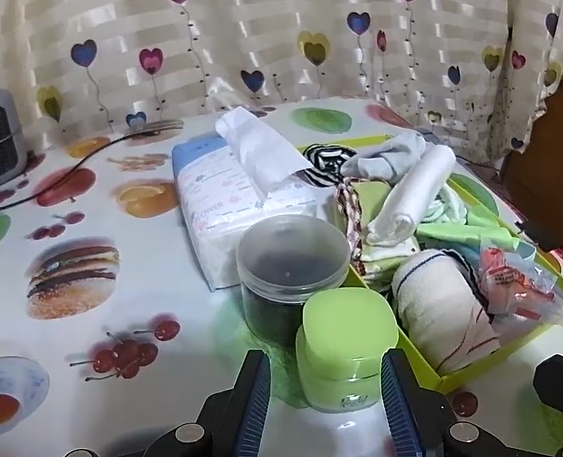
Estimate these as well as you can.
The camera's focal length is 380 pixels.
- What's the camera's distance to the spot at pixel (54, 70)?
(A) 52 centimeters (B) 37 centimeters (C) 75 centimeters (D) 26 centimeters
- A
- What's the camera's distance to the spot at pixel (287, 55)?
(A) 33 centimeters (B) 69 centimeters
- B
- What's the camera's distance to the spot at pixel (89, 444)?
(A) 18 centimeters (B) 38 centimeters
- A
